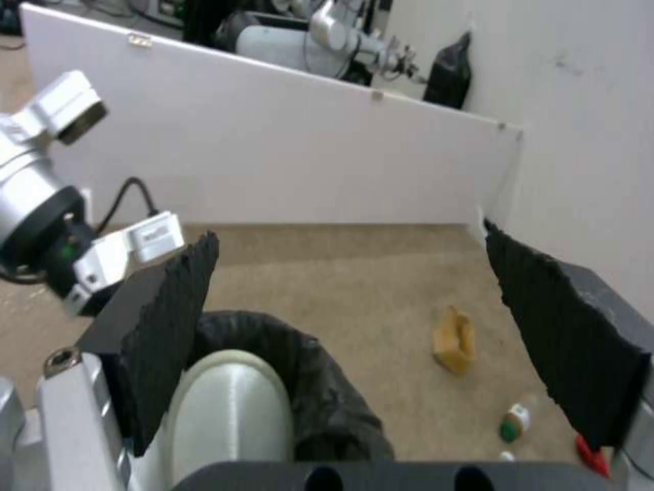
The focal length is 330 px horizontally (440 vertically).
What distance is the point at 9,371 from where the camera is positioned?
0.628m

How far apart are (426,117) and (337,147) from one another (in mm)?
375

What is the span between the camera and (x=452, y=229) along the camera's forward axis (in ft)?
5.298

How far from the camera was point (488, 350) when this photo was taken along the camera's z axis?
1111 mm

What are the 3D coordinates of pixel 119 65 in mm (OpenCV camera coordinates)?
(-500, -323, 785)

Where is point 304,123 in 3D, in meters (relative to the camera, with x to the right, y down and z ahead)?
(-0.076, -0.294, 1.053)

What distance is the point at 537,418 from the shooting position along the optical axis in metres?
0.972

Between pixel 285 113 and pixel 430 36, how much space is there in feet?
4.750

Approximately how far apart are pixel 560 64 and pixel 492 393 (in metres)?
1.150

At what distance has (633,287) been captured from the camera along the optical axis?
1.220 meters

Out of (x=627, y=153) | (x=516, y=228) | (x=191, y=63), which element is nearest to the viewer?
(x=191, y=63)

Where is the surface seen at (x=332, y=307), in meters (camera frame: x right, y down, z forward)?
(0.010, 0.140, 1.015)

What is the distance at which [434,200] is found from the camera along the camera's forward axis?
1.481m

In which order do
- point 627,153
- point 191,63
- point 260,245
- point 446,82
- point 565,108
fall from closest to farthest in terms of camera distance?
point 191,63 → point 260,245 → point 627,153 → point 565,108 → point 446,82

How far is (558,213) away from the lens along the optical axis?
4.709 feet

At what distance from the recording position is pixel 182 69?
0.846 metres

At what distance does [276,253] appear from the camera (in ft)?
3.606

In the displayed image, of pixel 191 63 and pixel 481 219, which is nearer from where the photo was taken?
pixel 191 63

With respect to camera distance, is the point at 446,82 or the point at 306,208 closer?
the point at 306,208

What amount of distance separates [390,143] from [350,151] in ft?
0.557

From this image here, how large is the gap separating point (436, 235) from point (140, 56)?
124.0 cm

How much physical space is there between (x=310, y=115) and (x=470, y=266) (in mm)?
857

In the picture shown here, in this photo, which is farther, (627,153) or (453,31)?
(453,31)
